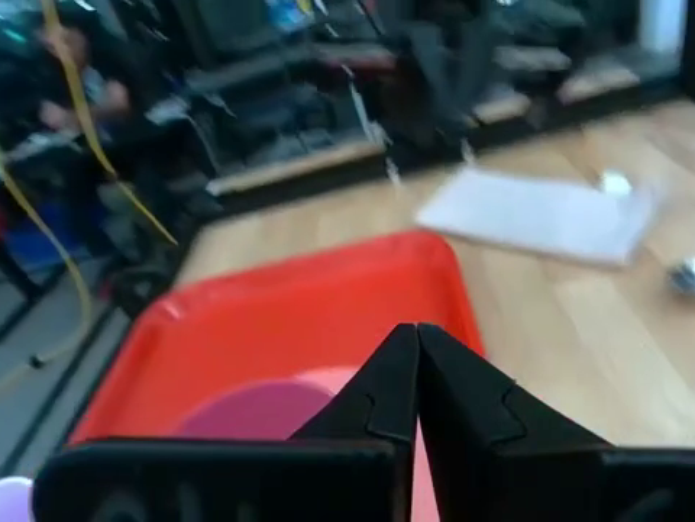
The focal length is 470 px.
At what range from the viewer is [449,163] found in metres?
0.668

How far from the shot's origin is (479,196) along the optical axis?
564 mm

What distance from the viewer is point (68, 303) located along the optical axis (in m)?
2.463

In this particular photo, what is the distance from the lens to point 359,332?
1.444 feet

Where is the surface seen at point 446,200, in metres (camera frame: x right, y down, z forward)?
(0.123, -0.074, 0.580)

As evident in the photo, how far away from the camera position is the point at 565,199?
51.0 cm

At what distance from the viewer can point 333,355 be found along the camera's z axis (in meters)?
0.425

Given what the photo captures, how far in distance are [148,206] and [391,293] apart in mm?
1924

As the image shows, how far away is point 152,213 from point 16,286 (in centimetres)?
108.9

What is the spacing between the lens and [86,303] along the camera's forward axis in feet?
7.886

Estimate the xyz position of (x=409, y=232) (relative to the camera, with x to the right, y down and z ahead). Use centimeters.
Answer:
(6.8, -3.1, 51.4)

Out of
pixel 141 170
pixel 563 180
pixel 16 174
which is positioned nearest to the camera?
pixel 563 180

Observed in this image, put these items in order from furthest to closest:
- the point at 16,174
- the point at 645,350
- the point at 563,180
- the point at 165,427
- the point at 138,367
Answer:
the point at 16,174
the point at 563,180
the point at 138,367
the point at 165,427
the point at 645,350

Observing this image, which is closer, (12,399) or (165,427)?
(165,427)

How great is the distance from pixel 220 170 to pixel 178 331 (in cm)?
154.5

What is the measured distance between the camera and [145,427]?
41.9 cm

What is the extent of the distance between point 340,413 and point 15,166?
2261 mm

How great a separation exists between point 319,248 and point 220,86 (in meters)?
0.574

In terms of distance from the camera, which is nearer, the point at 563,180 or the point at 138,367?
the point at 138,367

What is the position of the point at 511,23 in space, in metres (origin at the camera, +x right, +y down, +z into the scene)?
(0.108, -0.156, 0.306)

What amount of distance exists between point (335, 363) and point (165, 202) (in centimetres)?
201.9

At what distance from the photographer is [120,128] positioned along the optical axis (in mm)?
1769

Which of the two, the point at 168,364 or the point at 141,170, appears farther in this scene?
the point at 141,170
